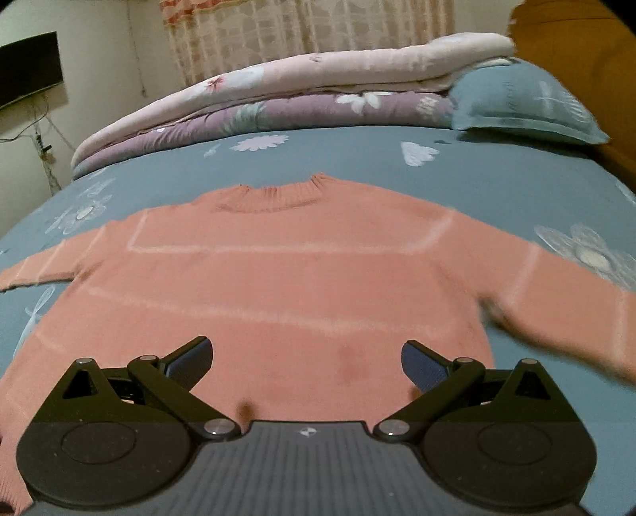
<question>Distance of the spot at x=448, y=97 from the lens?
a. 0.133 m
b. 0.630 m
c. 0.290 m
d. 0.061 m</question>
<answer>b</answer>
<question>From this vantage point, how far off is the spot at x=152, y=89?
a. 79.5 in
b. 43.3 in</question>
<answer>a</answer>
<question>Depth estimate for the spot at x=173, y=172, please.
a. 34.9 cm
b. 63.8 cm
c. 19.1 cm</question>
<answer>b</answer>
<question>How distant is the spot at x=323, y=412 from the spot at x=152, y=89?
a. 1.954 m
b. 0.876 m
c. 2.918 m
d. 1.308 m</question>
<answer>c</answer>
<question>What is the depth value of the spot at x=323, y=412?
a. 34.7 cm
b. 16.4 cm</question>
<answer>b</answer>
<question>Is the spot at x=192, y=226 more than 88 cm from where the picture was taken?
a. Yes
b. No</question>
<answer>b</answer>
